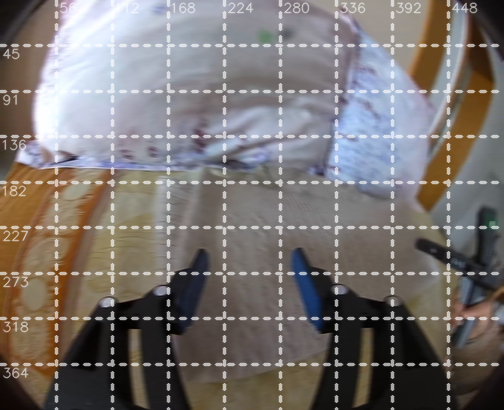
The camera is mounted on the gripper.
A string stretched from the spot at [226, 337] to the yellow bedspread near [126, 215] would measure 16 centimeters.
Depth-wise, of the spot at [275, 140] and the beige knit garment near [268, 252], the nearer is the beige knit garment near [268, 252].
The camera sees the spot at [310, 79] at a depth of 24 centimeters.
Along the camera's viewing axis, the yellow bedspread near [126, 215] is 19 centimeters out.
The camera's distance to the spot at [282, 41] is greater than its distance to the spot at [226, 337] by 6 centimeters.
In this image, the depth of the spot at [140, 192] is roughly 21 centimeters.
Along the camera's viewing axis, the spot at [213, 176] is 26 centimeters out.
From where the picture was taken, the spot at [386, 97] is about 29 centimeters away.
